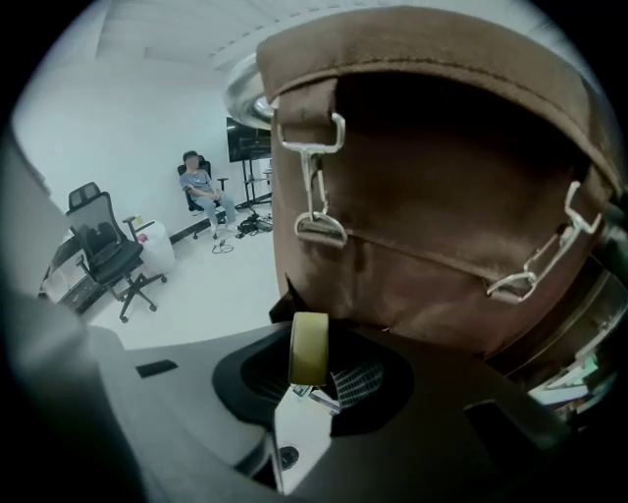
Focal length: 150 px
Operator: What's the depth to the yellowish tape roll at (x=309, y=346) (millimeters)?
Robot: 78 millimeters from the camera.
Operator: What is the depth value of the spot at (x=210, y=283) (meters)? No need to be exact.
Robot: Somewhere near 1.40 meters.
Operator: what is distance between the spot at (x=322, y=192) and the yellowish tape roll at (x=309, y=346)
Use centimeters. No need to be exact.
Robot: Looks like 8 centimeters.
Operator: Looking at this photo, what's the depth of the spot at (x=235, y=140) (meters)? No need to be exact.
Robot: 2.22 meters.
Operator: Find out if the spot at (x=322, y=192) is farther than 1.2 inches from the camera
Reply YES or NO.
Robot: YES.
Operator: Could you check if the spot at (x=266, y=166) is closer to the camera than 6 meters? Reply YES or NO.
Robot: YES.
